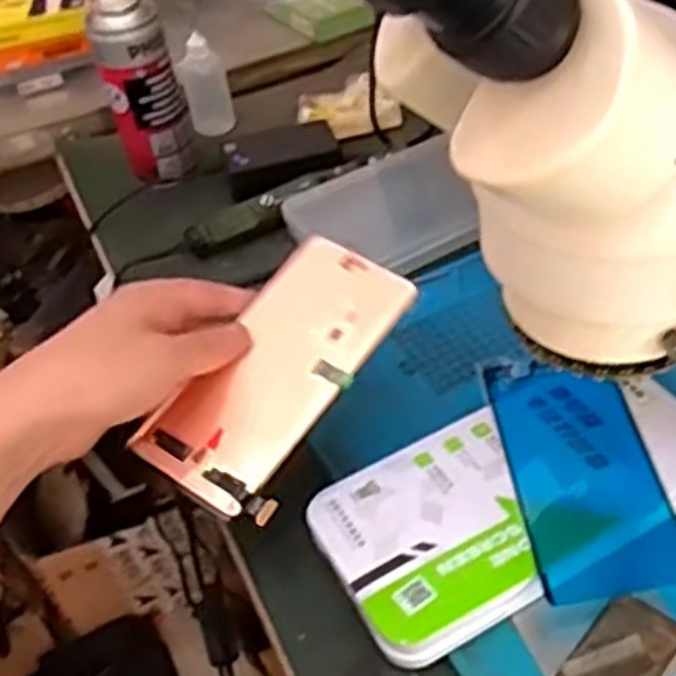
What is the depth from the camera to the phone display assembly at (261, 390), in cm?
47.3
